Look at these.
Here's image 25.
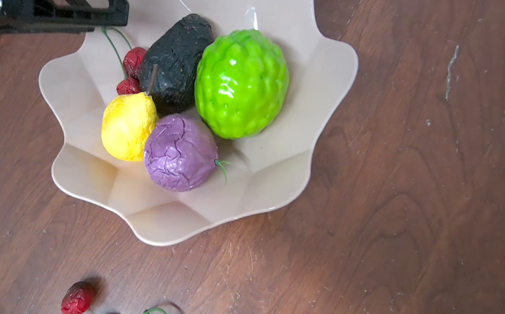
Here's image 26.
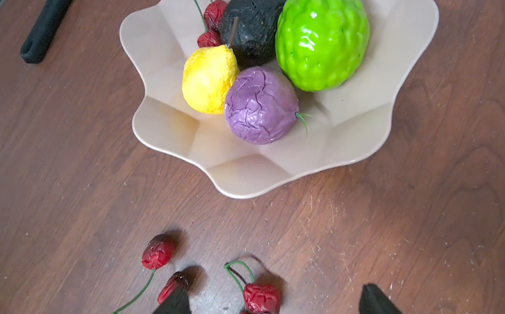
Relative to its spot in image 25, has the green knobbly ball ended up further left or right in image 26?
Right.
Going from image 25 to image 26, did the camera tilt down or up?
Down.
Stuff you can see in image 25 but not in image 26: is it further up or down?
Up.
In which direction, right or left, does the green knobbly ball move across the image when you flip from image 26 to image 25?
Left.
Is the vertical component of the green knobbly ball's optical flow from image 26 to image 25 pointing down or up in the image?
Down.
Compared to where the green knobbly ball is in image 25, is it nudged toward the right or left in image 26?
Right.
